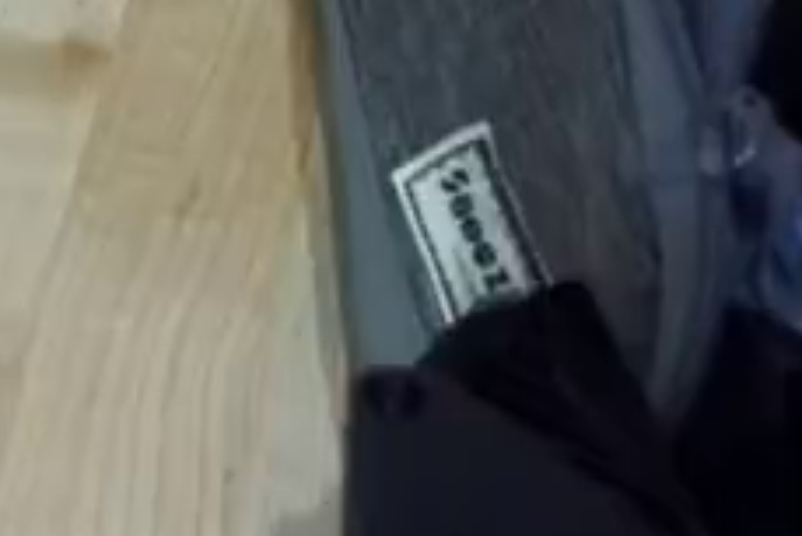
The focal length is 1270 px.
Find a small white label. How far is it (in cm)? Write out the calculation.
Position in the image: (464, 225)
Opposite edges: (413, 241), (512, 205)
Apparent span = √((512 - 413)² + (241 - 205)²) = 105 px
Real span ≈ 1.9 cm
Depth = focal length · real span / apparent span = 1270 · 1.9 / 105 = 23.0 cm
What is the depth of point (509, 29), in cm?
21.3
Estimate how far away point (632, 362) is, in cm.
18.5
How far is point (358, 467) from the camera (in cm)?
14.7
